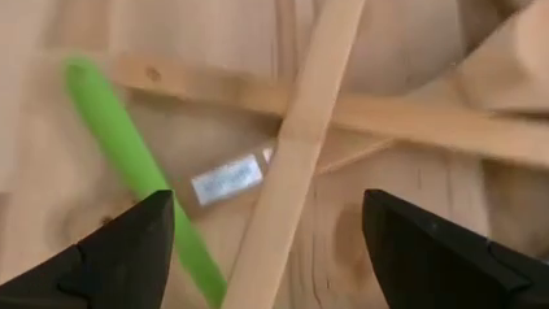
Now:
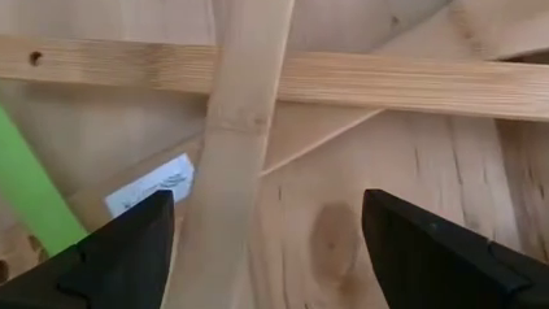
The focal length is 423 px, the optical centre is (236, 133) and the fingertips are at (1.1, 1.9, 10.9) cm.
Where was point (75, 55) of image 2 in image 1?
[183, 75]
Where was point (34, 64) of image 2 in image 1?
[152, 79]
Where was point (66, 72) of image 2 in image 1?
[175, 87]
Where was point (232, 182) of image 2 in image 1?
[294, 178]
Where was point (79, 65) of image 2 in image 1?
[185, 84]
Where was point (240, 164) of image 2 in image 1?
[301, 165]
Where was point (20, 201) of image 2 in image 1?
[129, 176]
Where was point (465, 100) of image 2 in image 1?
[461, 139]
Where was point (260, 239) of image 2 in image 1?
[297, 226]
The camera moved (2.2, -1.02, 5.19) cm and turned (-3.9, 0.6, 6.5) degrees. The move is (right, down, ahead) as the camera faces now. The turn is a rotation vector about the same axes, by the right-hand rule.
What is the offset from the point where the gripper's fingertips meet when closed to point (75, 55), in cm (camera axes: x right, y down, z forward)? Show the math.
In image 1: (183, 75)
Lens distortion: small
Without the rotation = (183, 75) rotated by (3.9, -0.6, -6.5) degrees = (170, 52)
Shift in x = 170 - 75 = 95 px
Pixels from centre = 170 - 236 = -66 px
Depth = (focal length * move right - pixels from centre * move ahead) / shift = (423 * 2.2 - (-66) * 5.19) / 95 = (930.6 - (-342.54)) / 95 = 1273.14 / 95 = 13.4 cm
Right of the camera = (x - centre x) * depth / focal length = (75 - 236) * 13.4 / 423 = -5.1 cm
Down from the camera = (y - centre y) * depth / focal length = (55 - 133) * 13.4 / 423 = -2.5 cm
From the fingertips = (right, down, depth) - fingertips = (-5.1, -2.5, 13.4) - (1.1, 1.9, 10.9) = (-6.2, -4.4, 2.5) cm
Is that point where the fingertips would close? no
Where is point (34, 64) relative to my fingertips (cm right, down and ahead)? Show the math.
In image 1: (152, 79)
Lens distortion: small
Without the rotation = (152, 79) rotated by (3.9, -0.6, -6.5) degrees = (139, 60)
Shift in x = 139 - 34 = 105 px
Pixels from centre = 139 - 236 = -97 px
Depth = (focal length * move right - pixels from centre * move ahead) / shift = (423 * 2.2 - (-97) * 5.19) / 105 = (930.6 - (-503.43)) / 105 = 1434.03 / 105 = 13.7 cm
Right of the camera = (x - centre x) * depth / focal length = (34 - 236) * 13.7 / 423 = -6.5 cm
Down from the camera = (y - centre y) * depth / focal length = (64 - 133) * 13.7 / 423 = -2.2 cm
From the fingertips = (right, down, depth) - fingertips = (-6.5, -2.2, 13.7) - (1.1, 1.9, 10.9) = (-7.6, -4.1, 2.8) cm
Is that point where the fingertips would close? no
